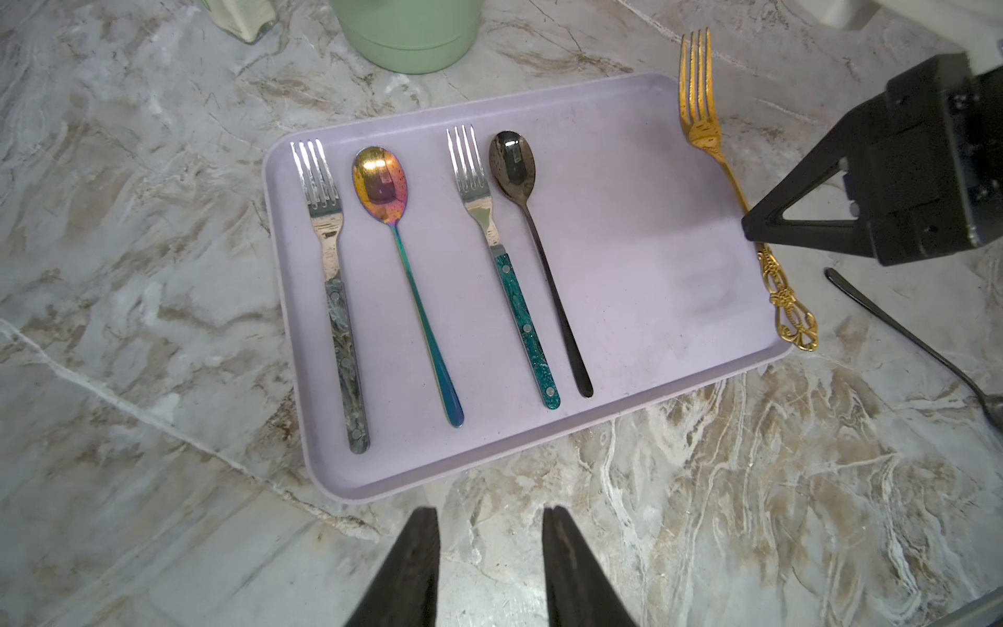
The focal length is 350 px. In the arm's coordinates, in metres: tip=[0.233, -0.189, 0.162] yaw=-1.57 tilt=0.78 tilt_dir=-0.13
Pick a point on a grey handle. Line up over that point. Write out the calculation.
Grey handle: at (330, 255)
Where the gripper would land: (469, 470)
Error right in the image ~ -0.106 m
Error up in the image ~ 0.141 m
Image right, in the arm's axes = (cos(yaw), sin(yaw)) = (cos(-1.57), sin(-1.57)) = (0.001, -1.000)
Image up, in the arm's axes = (-sin(yaw), cos(yaw)) = (1.000, 0.001)
Move = error right * image right + error up * image up = -0.106 * (0.001, -1.000) + 0.141 * (1.000, 0.001) = (0.141, 0.106) m
Goal = tip + move = (0.233, -0.189) + (0.141, 0.106) = (0.374, -0.083) m
Distance to move = sqrt(0.141**2 + 0.106**2) = 0.176 m
Lined up already (within 0.02 m)? 0.176 >= 0.02, so no
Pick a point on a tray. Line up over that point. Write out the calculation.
Tray: at (651, 217)
Where the gripper would land: (469, 470)
Error right in the image ~ 0.153 m
Error up in the image ~ 0.190 m
Image right, in the arm's axes = (cos(yaw), sin(yaw)) = (cos(-1.57), sin(-1.57)) = (0.001, -1.000)
Image up, in the arm's axes = (-sin(yaw), cos(yaw)) = (1.000, 0.001)
Move = error right * image right + error up * image up = 0.153 * (0.001, -1.000) + 0.190 * (1.000, 0.001) = (0.190, -0.153) m
Goal = tip + move = (0.233, -0.189) + (0.190, -0.153) = (0.423, -0.342) m
Distance to move = sqrt(0.190**2 + (-0.153)**2) = 0.244 m
Lined up already (within 0.02 m)? 0.244 >= 0.02, so no
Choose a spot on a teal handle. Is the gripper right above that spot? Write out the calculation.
Teal handle: at (507, 268)
Where the gripper would land: (469, 470)
Error right in the image ~ 0.026 m
Error up in the image ~ 0.135 m
Image right, in the arm's axes = (cos(yaw), sin(yaw)) = (cos(-1.57), sin(-1.57)) = (0.001, -1.000)
Image up, in the arm's axes = (-sin(yaw), cos(yaw)) = (1.000, 0.001)
Move = error right * image right + error up * image up = 0.026 * (0.001, -1.000) + 0.135 * (1.000, 0.001) = (0.135, -0.026) m
Goal = tip + move = (0.233, -0.189) + (0.135, -0.026) = (0.368, -0.215) m
Distance to move = sqrt(0.135**2 + (-0.026)**2) = 0.137 m
Lined up (within 0.02 m)? 0.137 >= 0.02, so no
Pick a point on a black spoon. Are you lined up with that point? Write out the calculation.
Black spoon: at (512, 162)
Where the gripper would land: (469, 470)
Error right in the image ~ 0.029 m
Error up in the image ~ 0.218 m
Image right, in the arm's axes = (cos(yaw), sin(yaw)) = (cos(-1.57), sin(-1.57)) = (0.001, -1.000)
Image up, in the arm's axes = (-sin(yaw), cos(yaw)) = (1.000, 0.001)
Move = error right * image right + error up * image up = 0.029 * (0.001, -1.000) + 0.218 * (1.000, 0.001) = (0.218, -0.029) m
Goal = tip + move = (0.233, -0.189) + (0.218, -0.029) = (0.451, -0.218) m
Distance to move = sqrt(0.218**2 + (-0.029)**2) = 0.220 m
Lined up (within 0.02 m)? 0.220 >= 0.02, so no
